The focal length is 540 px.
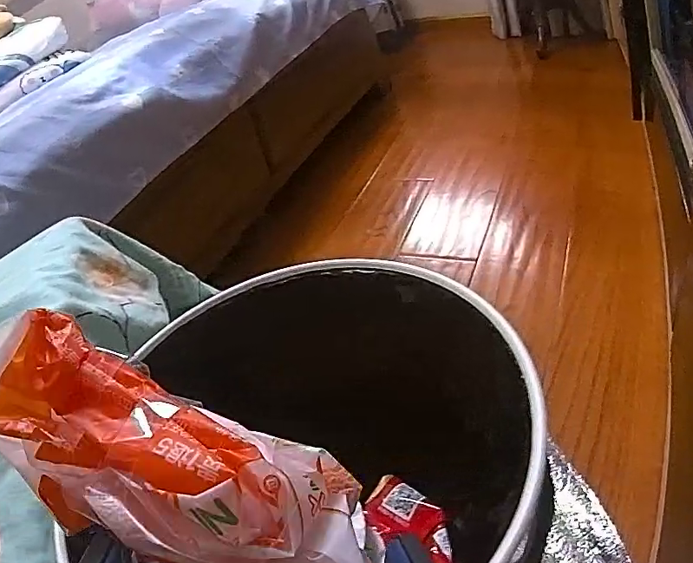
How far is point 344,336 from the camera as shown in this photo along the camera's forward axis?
262 millimetres

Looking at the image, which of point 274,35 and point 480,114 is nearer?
point 274,35

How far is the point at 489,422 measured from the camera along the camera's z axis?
21.8 centimetres

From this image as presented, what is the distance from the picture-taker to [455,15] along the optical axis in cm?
221.7

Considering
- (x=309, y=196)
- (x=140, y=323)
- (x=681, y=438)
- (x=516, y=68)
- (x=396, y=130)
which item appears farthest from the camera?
(x=516, y=68)

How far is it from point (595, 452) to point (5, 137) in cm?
93.8

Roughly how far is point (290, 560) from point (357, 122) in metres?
1.59

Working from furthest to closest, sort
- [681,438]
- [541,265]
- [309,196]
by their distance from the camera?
[309,196] > [541,265] > [681,438]

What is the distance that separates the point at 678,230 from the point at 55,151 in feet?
2.74

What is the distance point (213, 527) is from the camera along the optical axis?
8.8cm

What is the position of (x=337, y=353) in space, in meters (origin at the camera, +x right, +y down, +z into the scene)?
(-0.004, 0.036, 0.267)

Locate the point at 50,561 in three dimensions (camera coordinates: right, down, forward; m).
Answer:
(-0.108, 0.100, 0.155)

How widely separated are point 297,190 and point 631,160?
0.82 meters

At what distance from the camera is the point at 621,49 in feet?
5.54

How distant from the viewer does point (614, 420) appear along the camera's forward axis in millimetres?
645

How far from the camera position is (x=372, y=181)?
1283 millimetres

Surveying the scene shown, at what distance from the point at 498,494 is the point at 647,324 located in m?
0.70

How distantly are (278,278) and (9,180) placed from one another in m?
0.59

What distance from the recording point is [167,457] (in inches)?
3.65

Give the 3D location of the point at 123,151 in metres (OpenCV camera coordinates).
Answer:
(-0.347, -0.225, 0.804)

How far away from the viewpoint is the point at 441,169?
49.36 inches

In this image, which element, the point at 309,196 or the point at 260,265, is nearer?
the point at 260,265

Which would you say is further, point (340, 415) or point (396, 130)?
point (396, 130)
